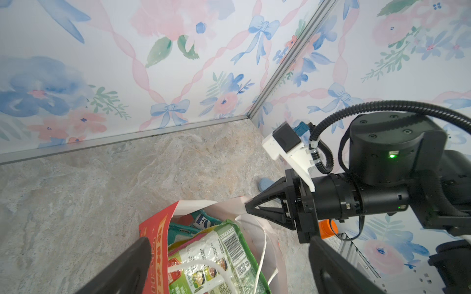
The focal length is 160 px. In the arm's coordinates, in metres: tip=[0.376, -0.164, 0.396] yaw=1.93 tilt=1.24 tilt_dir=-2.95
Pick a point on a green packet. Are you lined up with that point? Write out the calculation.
Green packet: pixel (216, 256)
Where the gripper would land if it went straight down: (170, 281)
Error right in the image: about 0.058 m
Error up in the image: about 0.029 m
Image right, in the arm's axes = (cos(yaw), sin(yaw)) = (cos(1.93), sin(1.93)) = (-0.352, 0.936)
Image up, in the arm's axes = (-sin(yaw), cos(yaw)) = (-0.936, -0.352)
Move = error right * image right + error up * image up = 0.058 * (-0.352, 0.936) + 0.029 * (-0.936, -0.352) = (-0.048, 0.044) m
New position = tip + move = (0.376, -0.164) + (-0.048, 0.044) = (0.328, -0.120) m
Distance to move = sqrt((-0.048)^2 + 0.044^2) = 0.065 m
Lined up (within 0.02 m)? 0.065 >= 0.02, so no
